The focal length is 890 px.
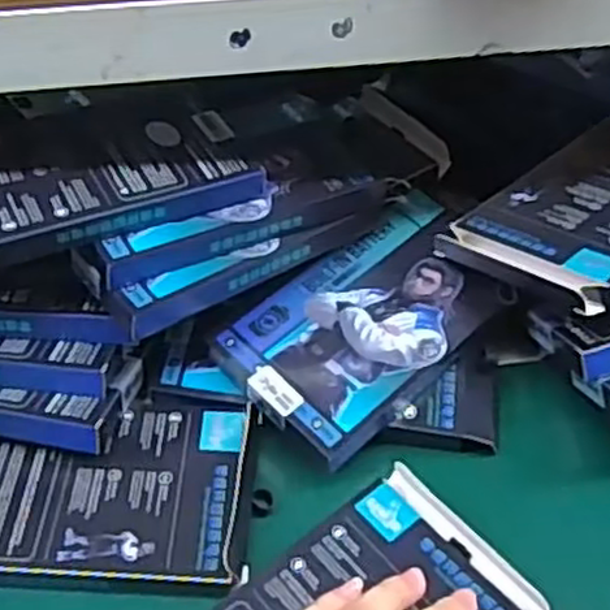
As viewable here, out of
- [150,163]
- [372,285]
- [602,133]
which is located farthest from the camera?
[602,133]

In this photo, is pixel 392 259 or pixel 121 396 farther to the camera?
pixel 392 259

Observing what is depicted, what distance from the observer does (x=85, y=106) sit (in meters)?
0.500

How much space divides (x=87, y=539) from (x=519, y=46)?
1.007 ft

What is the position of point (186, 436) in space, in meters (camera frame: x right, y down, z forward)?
(-0.061, 0.066, 0.457)

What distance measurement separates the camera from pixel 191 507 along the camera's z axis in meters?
0.429

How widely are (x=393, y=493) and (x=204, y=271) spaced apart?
0.461 feet

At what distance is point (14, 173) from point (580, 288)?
0.284 metres

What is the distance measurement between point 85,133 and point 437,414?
0.237 m

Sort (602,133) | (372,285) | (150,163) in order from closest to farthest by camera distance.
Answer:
(150,163)
(372,285)
(602,133)

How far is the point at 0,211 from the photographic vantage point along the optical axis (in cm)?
40.8

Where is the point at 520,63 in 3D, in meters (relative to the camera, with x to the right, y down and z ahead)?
(0.147, -0.166, 0.600)

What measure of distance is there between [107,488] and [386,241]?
0.205m

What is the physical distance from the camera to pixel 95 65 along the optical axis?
1.256ft

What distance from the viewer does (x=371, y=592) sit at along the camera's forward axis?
39.3 centimetres

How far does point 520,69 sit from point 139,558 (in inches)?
15.71

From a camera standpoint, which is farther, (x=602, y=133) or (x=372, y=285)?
(x=602, y=133)

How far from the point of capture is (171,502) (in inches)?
16.98

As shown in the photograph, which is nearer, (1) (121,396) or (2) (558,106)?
(1) (121,396)

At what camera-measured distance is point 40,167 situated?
1.429ft

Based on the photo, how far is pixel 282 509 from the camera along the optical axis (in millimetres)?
447

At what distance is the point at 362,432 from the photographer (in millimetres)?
449

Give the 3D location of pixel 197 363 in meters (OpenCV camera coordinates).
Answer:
(-0.059, 0.031, 0.484)
